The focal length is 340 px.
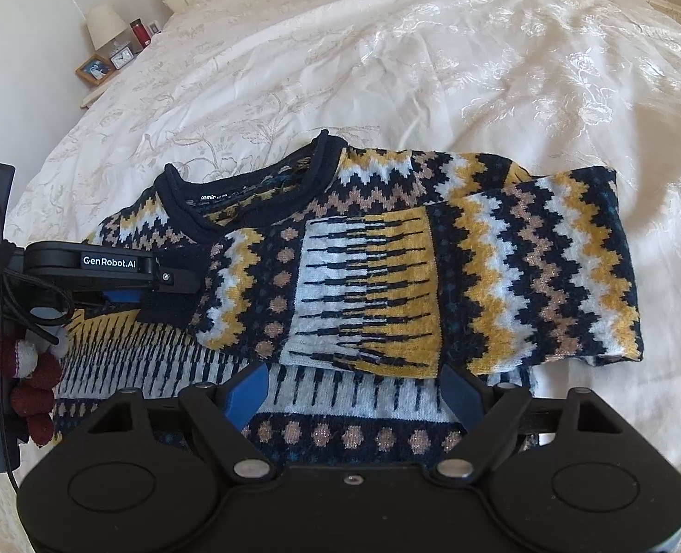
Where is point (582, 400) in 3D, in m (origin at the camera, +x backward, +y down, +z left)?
(-0.071, 0.033, -0.065)

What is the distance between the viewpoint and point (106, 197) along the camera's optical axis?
353mm

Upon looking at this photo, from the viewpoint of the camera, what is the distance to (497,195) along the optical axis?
0.202 metres

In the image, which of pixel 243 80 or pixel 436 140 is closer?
pixel 436 140

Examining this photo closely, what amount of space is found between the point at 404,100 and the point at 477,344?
0.244 m

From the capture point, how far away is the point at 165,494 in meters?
0.044

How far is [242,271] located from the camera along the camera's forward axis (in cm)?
23.8

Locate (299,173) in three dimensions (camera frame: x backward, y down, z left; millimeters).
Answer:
(-277, -86, 35)

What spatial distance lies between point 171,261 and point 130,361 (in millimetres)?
88

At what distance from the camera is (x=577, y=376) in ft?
0.501

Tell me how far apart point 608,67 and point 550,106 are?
0.588 ft

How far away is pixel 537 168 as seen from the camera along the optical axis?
0.729 ft

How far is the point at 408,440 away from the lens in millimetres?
160

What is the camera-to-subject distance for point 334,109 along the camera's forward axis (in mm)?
320

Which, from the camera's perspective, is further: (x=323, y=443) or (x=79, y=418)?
(x=79, y=418)

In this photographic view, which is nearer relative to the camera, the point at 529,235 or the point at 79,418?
the point at 529,235

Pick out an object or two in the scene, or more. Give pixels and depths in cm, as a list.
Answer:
- bed [443,69]: 31.0 cm
- jumper [375,281]: 20.8 cm

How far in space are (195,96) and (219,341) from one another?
418mm
